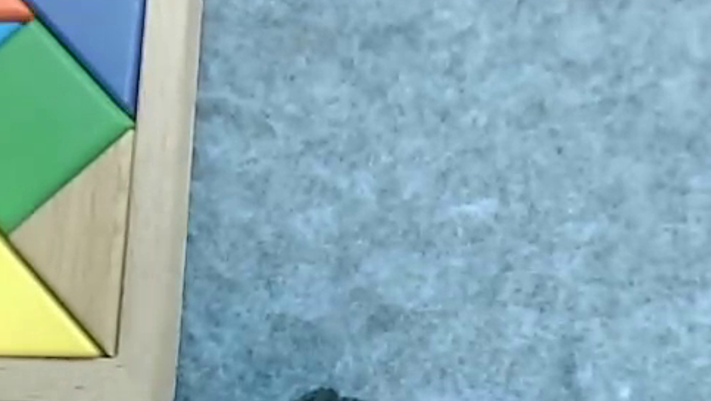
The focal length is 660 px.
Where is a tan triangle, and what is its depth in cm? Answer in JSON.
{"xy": [71, 241], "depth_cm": 13.8}
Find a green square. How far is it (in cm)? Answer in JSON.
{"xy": [25, 121], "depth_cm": 14.2}
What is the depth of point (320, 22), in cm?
15.3
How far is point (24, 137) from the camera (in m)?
0.141
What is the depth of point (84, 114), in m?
0.141
